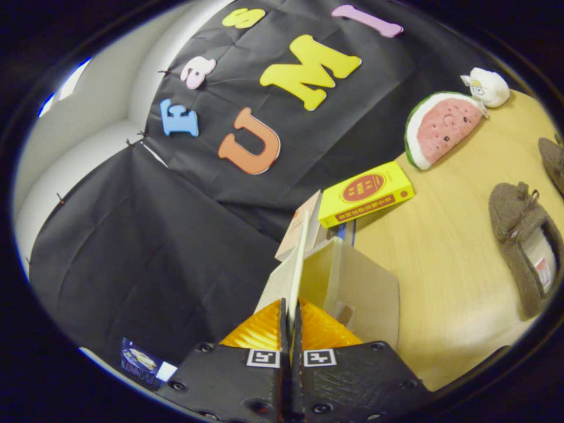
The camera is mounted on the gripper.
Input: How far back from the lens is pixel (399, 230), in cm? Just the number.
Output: 36.1
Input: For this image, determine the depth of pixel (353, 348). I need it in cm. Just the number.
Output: 6.0
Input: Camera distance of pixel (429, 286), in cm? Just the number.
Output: 20.0
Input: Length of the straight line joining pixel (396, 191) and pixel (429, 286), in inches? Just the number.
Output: 10.6
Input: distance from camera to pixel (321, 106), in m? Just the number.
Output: 0.627
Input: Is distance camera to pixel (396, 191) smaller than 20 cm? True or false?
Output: false
